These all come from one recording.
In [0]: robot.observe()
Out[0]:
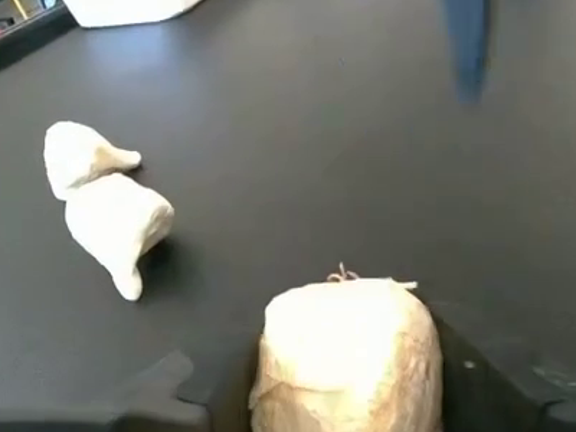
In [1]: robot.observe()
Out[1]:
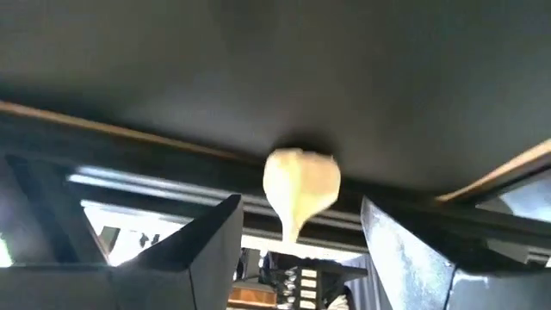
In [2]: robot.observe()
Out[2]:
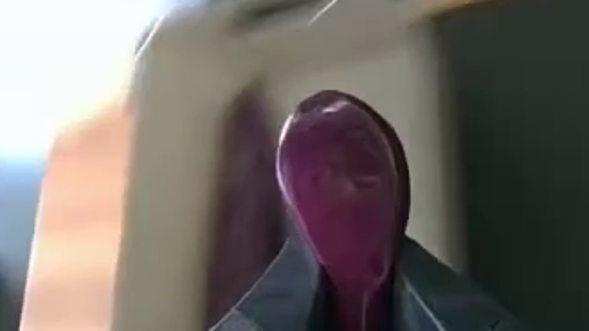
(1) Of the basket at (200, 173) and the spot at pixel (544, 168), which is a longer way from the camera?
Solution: The basket at (200, 173)
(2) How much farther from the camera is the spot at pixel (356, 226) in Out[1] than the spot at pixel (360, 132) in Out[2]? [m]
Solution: 0.069 m
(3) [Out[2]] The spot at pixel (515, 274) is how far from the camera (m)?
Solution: 0.250 m
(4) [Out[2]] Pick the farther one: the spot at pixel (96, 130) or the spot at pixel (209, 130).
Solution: The spot at pixel (96, 130)
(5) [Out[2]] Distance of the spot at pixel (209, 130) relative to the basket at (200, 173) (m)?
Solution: 0.028 m
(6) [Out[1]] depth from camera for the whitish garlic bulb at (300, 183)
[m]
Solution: 0.113 m
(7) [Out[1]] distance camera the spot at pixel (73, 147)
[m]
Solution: 0.116 m
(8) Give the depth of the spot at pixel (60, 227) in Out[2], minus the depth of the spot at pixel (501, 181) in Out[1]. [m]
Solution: 0.296 m
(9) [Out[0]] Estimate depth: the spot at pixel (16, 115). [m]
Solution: 0.311 m
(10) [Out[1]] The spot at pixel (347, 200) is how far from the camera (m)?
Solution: 0.144 m
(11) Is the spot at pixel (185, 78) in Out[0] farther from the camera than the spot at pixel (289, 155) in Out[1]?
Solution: Yes
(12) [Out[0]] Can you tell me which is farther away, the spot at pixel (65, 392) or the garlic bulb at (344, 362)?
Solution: The spot at pixel (65, 392)
